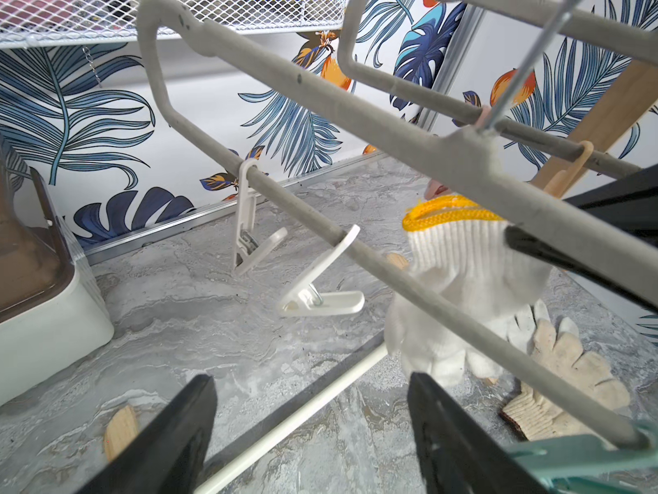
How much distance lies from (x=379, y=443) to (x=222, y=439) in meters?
0.18

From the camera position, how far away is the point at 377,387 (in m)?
0.38

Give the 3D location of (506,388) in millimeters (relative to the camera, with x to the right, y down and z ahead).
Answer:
(247, 185, 412)

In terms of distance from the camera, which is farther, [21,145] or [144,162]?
[144,162]

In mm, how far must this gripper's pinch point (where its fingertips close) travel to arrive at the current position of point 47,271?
271

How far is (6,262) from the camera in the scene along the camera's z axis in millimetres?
196

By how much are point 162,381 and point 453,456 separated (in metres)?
0.36

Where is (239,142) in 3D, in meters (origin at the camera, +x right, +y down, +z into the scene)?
(-0.156, -0.170, 0.462)

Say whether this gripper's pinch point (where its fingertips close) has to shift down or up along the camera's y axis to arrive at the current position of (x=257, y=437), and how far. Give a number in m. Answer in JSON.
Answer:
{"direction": "down", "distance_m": 0.156}

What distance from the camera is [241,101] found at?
414mm

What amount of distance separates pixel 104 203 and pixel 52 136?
0.361 feet

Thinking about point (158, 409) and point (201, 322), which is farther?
point (201, 322)

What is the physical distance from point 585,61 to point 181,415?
72.6cm

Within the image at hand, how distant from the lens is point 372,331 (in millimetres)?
420

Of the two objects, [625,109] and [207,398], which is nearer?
[207,398]

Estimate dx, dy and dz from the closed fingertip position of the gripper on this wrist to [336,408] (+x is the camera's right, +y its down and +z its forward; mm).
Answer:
(14, 140, 255)

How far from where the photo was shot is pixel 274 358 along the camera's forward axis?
37.0 cm

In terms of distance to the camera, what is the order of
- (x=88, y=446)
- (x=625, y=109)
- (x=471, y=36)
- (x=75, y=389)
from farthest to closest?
1. (x=471, y=36)
2. (x=75, y=389)
3. (x=88, y=446)
4. (x=625, y=109)

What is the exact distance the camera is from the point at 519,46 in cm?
55.5

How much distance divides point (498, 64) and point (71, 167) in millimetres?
788

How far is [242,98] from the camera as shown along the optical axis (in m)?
0.41

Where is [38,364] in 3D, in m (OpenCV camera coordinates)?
(-0.303, 0.114, 0.276)

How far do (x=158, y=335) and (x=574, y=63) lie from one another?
0.79m

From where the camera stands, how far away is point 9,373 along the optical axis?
0.846ft

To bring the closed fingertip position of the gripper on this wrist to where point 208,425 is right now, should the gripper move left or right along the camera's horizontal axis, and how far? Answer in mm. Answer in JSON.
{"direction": "left", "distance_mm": 35}

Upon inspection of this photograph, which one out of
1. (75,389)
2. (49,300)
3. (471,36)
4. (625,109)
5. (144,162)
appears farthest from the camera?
(471,36)

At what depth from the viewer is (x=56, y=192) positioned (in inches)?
13.60
